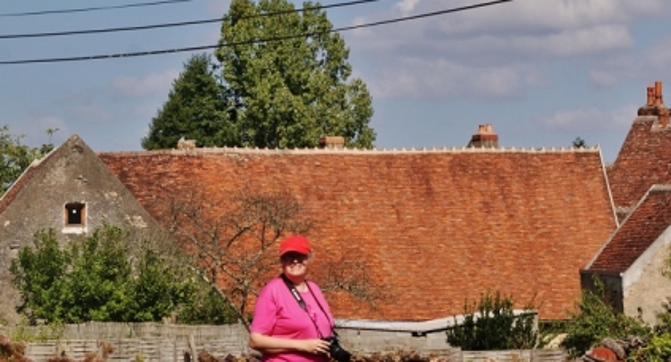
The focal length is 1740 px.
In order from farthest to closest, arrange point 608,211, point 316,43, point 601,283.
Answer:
1. point 316,43
2. point 608,211
3. point 601,283

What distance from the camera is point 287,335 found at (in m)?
8.69

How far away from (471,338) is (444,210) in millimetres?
14794

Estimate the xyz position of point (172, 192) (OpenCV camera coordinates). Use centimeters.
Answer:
(-438, 32, 4694)

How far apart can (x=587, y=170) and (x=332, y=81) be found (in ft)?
90.4

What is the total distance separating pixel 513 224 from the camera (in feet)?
158

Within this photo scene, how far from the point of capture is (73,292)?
40.3 meters

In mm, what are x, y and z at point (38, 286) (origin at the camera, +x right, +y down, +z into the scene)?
(-6941, 2470, 41071)

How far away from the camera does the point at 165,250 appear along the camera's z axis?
1647 inches

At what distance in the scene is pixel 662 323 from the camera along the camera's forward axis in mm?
36900

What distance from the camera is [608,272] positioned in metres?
42.8

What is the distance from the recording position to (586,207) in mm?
48837

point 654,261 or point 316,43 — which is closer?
point 654,261

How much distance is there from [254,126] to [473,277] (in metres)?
28.2

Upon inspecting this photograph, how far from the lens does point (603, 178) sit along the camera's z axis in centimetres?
4994

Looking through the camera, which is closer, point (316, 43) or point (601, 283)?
point (601, 283)

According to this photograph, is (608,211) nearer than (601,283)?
No

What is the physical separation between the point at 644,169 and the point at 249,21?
2545 cm

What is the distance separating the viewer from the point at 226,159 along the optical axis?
4886 centimetres

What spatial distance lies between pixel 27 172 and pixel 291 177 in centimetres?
720

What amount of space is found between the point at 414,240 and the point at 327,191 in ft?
9.82

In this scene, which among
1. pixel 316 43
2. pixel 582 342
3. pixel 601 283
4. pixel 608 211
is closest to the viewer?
pixel 582 342

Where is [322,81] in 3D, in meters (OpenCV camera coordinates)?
(-0.54, -4.23, 74.37)
